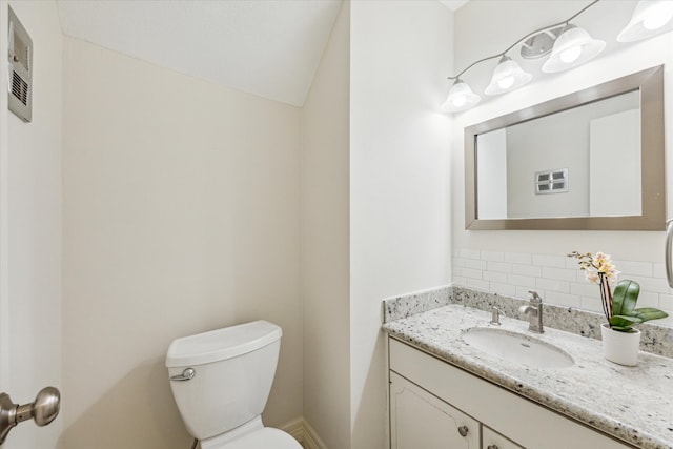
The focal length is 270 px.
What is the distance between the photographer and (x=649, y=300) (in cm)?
97

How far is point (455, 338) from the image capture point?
3.57ft

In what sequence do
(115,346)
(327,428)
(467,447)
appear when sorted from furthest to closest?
(327,428) → (115,346) → (467,447)

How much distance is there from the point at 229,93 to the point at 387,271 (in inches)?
46.7

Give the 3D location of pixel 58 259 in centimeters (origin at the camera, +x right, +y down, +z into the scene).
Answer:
(-103, 13, 100)

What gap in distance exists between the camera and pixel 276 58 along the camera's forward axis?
132 cm

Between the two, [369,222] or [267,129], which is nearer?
[369,222]

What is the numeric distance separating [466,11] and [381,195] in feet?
4.03

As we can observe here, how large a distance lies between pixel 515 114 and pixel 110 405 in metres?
2.21

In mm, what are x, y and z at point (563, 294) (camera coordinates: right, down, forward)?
(978, 304, 1167)

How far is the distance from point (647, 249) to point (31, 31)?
216cm

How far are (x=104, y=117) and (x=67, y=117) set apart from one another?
0.36 feet

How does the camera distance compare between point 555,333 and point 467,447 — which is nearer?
point 467,447

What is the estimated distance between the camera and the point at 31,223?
816mm

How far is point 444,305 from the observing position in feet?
4.91

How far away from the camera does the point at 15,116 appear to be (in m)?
0.72

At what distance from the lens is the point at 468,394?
0.92 m

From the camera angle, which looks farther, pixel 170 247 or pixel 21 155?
pixel 170 247

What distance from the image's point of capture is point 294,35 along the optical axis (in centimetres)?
127

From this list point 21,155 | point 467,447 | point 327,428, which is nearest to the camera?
point 21,155

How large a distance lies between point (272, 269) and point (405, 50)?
1.32 meters

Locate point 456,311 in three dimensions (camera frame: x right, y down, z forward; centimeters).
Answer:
(63, 46, 141)

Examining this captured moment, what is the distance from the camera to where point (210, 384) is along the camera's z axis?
1.03 m
